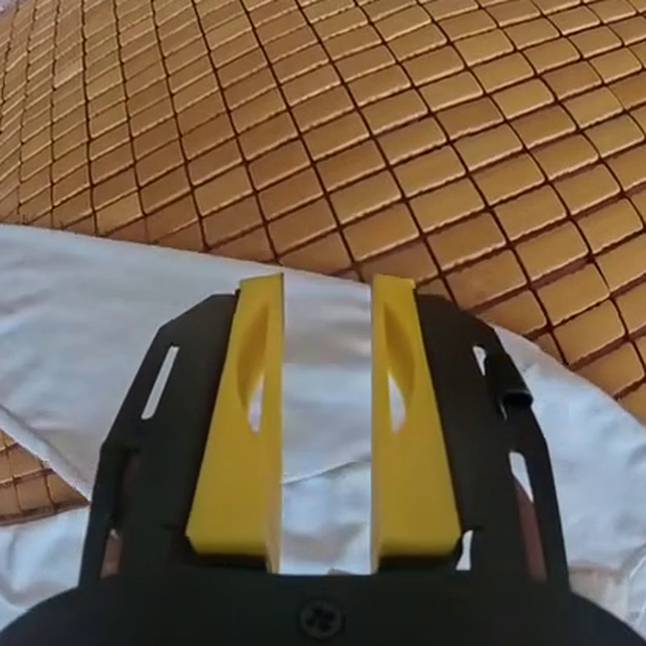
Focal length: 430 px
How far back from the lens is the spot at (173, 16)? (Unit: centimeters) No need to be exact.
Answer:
Its depth is about 30 cm.
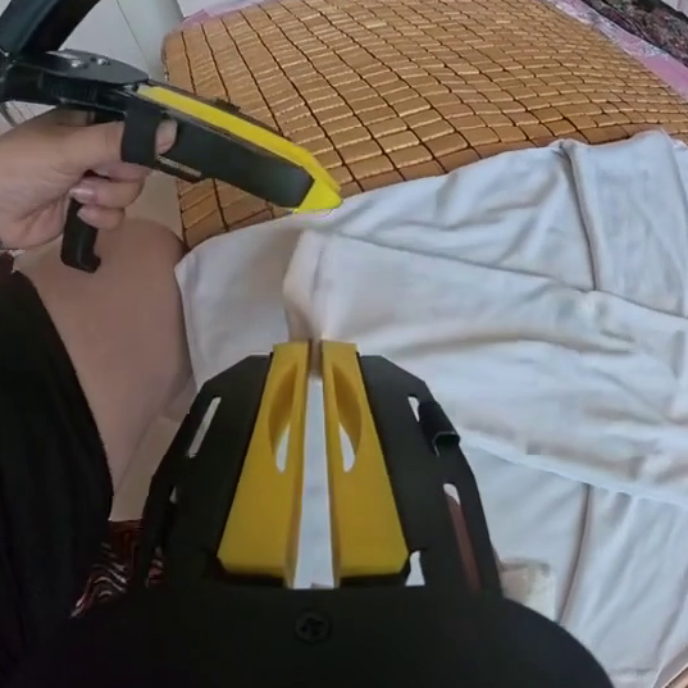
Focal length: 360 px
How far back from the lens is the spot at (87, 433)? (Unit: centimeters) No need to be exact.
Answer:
Its depth is about 19 cm.
